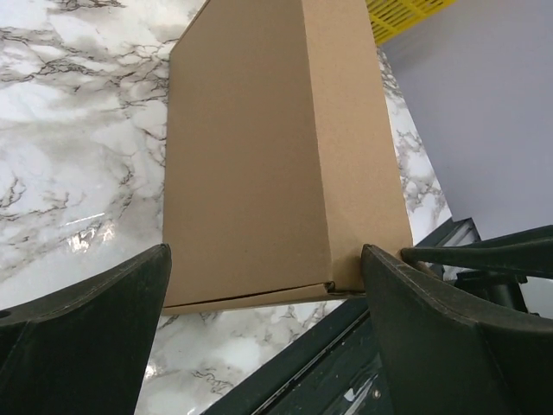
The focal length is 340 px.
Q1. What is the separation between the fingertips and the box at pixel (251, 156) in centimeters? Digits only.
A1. 7.4

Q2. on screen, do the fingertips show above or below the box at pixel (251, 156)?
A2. below

